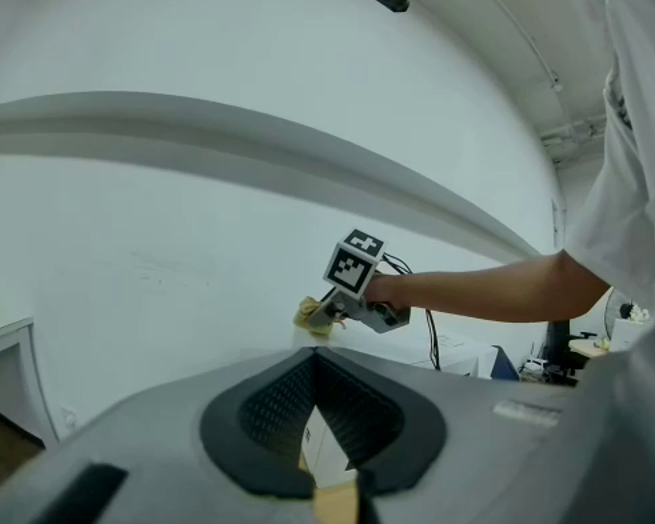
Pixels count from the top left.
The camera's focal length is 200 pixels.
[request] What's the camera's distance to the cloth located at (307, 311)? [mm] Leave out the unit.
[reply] 374
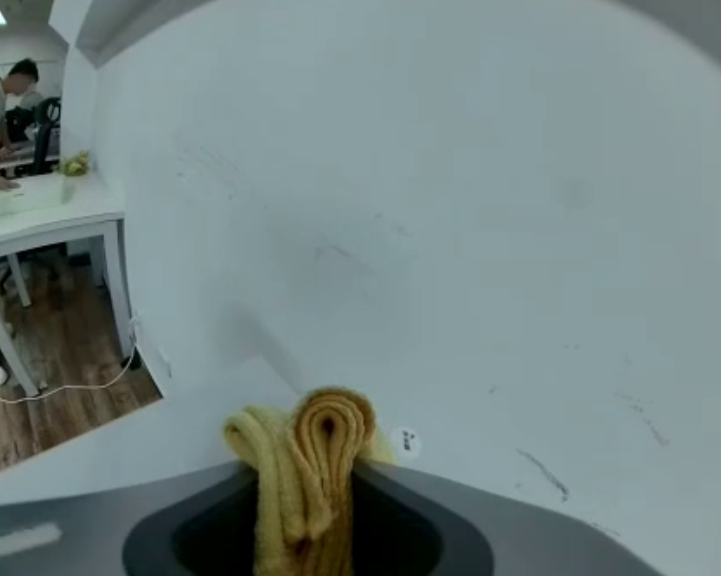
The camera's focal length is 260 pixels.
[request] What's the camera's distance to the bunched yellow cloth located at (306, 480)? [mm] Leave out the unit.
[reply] 75
